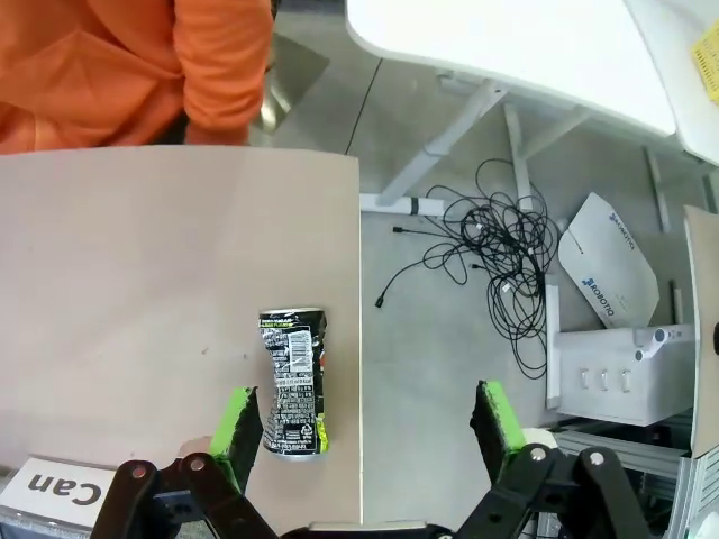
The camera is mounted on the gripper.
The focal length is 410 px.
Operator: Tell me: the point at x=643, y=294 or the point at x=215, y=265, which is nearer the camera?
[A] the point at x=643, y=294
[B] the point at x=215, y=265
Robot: B
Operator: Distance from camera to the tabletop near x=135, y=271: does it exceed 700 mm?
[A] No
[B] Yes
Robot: A
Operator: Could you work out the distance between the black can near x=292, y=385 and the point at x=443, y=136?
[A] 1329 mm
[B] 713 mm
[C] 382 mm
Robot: B
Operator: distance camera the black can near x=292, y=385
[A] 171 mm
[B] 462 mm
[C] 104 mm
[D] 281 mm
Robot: D
